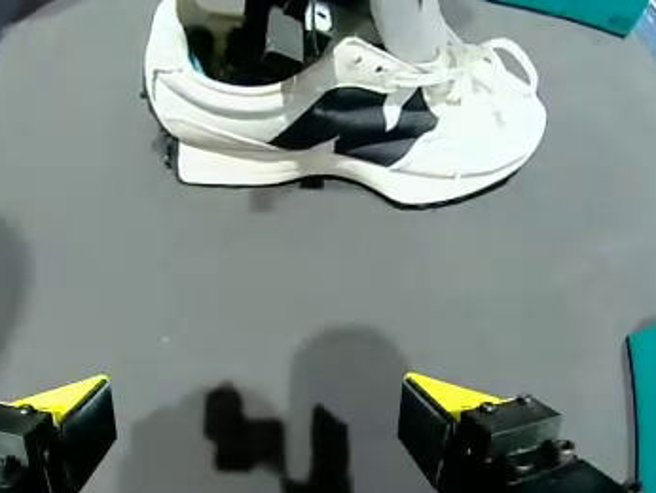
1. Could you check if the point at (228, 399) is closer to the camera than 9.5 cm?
No
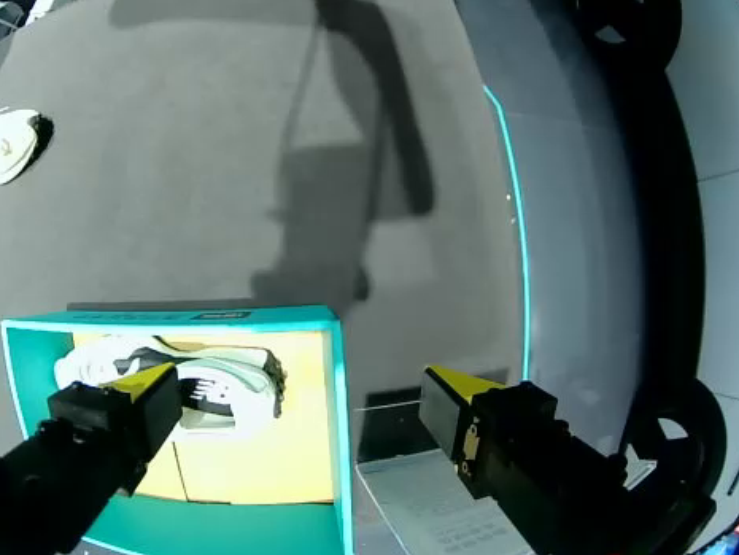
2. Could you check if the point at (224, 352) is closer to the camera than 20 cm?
No
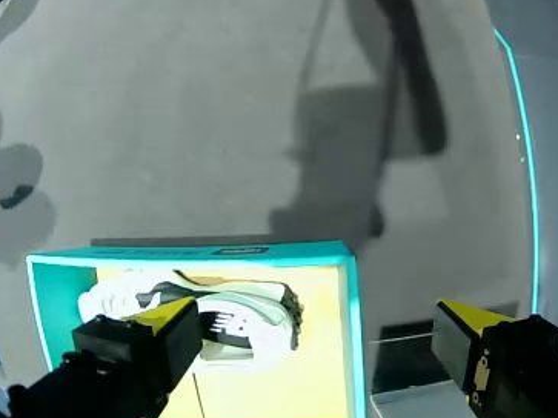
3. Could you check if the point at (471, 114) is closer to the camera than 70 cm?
Yes
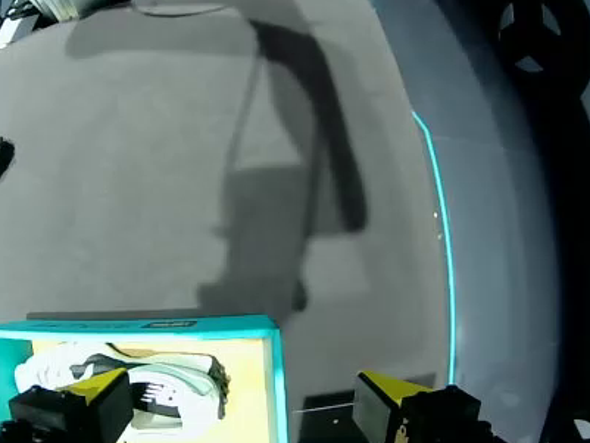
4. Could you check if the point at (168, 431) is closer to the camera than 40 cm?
Yes
